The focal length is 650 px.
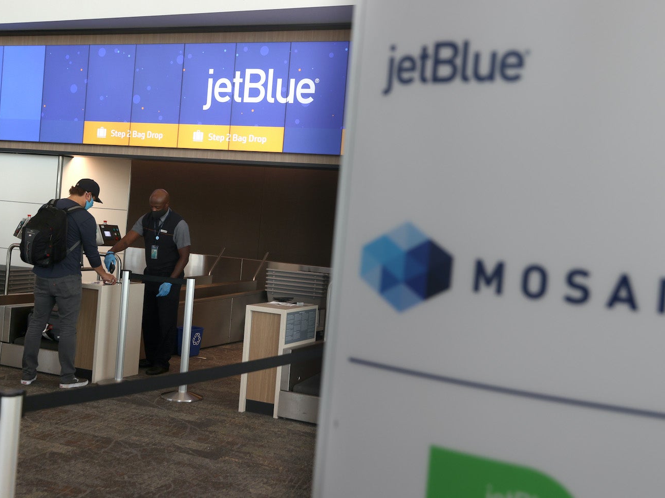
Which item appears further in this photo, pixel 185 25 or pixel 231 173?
pixel 231 173

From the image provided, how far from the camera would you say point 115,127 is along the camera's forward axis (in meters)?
7.53

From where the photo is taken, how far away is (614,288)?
3.18 feet

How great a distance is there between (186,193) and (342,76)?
19.7 feet

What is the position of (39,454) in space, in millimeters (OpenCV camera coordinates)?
(-1676, 1178, 3756)

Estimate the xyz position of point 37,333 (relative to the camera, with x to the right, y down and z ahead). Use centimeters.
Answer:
(-234, 67, 522)

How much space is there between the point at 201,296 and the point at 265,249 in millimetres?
3341

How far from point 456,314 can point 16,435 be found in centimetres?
135

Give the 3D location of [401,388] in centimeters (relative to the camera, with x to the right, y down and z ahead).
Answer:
(12, 23, 109)

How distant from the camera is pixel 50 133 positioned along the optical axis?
25.7ft

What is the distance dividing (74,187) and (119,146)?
97.5 inches

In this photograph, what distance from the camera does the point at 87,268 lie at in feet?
20.1

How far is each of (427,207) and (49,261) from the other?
14.7ft

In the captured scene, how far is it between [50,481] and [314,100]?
4463mm

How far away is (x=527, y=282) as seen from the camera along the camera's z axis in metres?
1.01

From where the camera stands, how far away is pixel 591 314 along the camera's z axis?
38.6 inches

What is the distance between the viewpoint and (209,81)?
7.14 metres

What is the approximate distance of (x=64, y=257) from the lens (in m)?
4.97

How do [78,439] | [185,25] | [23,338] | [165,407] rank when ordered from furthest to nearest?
[185,25]
[23,338]
[165,407]
[78,439]

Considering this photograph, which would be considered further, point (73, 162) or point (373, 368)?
point (73, 162)

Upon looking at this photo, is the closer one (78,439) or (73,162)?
(78,439)

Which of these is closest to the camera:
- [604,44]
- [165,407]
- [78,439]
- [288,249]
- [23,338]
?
[604,44]

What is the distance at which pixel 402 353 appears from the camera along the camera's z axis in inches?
42.9
